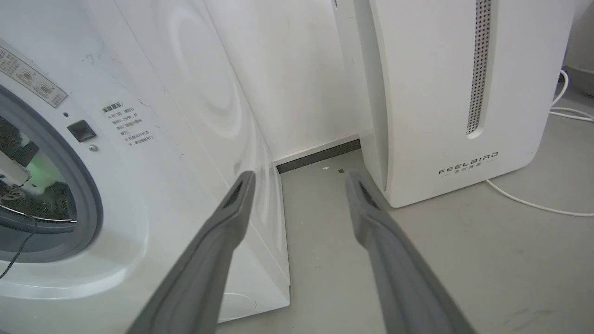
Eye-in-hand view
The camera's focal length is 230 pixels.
<question>what is the distance from camera to the FEELBIRD appliance at (431, 93) minus the distance to the washing machine at (195, 116)
In cm, please. Digits only.</question>
<answer>9</answer>
<question>Can you estimate how far the FEELBIRD appliance at (431, 93) is from the washing machine at (195, 116)? In cm, please. Digits only.</question>
<answer>40</answer>
<question>Now find how far the point at (508, 217) is from the point at (213, 245). In cm, please. Digits only.</question>
<answer>67</answer>
